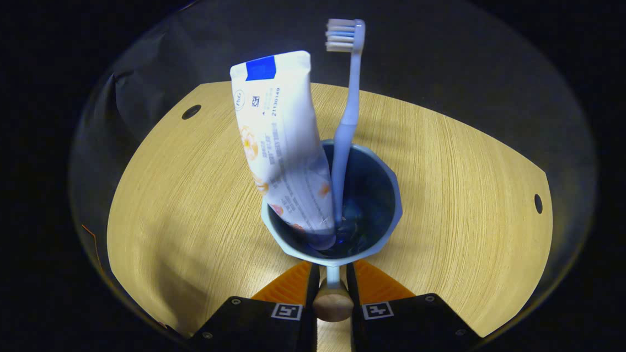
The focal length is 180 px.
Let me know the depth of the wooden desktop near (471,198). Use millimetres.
196
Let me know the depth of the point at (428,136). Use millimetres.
256
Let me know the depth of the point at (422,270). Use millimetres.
164
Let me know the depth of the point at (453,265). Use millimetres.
156
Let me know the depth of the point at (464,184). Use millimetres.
209
